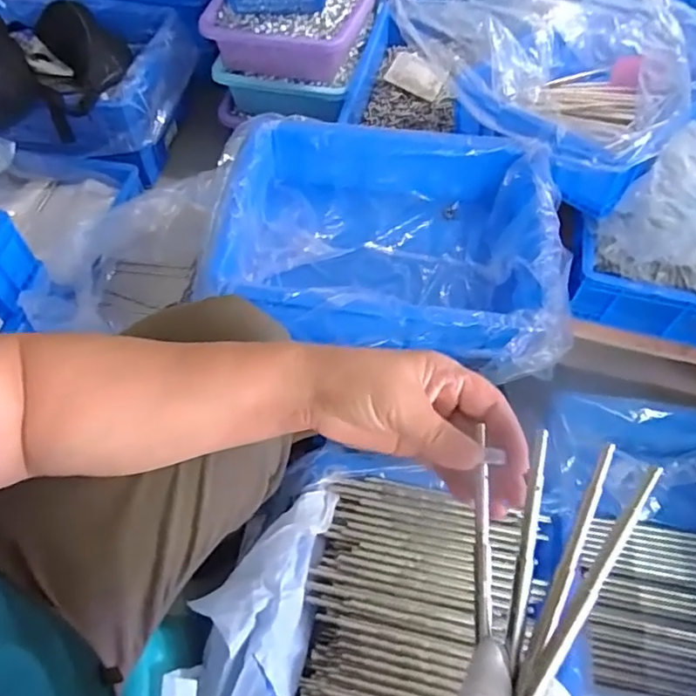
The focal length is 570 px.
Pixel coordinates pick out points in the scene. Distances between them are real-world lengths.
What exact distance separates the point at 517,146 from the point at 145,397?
642 millimetres

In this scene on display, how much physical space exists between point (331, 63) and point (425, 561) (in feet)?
2.949

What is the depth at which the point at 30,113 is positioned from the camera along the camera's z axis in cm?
98.7

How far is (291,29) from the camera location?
3.328 ft

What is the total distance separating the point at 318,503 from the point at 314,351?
0.354 m

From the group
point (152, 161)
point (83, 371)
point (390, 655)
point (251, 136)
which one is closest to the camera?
point (83, 371)

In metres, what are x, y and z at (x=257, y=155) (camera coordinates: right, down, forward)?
(-0.126, -0.263, 0.768)

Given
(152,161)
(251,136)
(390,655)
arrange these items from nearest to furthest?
(390,655)
(251,136)
(152,161)

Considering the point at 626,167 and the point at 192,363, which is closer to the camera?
the point at 192,363

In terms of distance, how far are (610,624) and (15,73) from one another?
1.328 meters

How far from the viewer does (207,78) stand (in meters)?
1.272

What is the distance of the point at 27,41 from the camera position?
1.163 m

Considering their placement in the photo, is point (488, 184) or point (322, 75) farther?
point (322, 75)

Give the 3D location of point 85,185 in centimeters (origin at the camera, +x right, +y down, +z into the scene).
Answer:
(-52.7, -32.4, 110.9)

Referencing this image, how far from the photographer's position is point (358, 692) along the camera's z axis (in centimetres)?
57.3

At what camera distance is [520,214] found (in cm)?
76.8

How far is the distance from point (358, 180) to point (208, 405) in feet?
1.980

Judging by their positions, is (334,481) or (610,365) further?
(610,365)

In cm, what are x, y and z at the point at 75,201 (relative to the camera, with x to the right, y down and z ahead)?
(-54.4, -29.2, 110.5)

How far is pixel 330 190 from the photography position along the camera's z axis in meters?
0.900

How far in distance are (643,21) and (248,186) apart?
0.689 m

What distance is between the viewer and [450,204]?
2.882 ft

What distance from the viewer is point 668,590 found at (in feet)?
2.669
